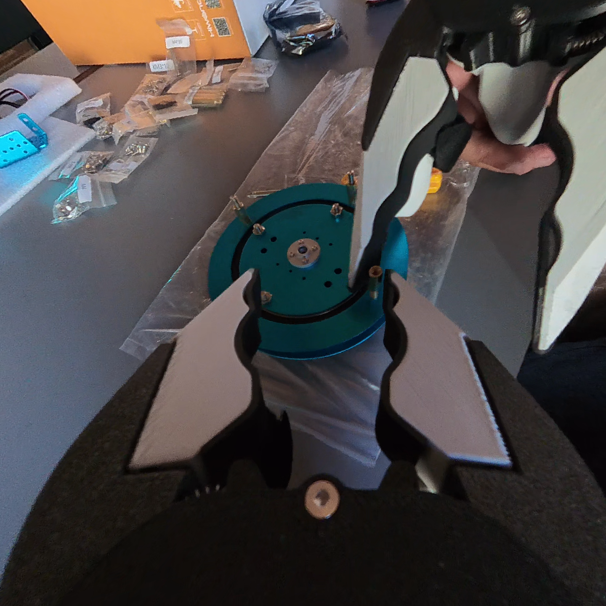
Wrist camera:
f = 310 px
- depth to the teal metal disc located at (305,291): 17.2 centimetres
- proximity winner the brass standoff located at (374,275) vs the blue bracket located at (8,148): the brass standoff
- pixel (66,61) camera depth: 47.5 centimetres
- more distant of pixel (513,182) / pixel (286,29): pixel (286,29)
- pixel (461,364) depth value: 8.0 centimetres
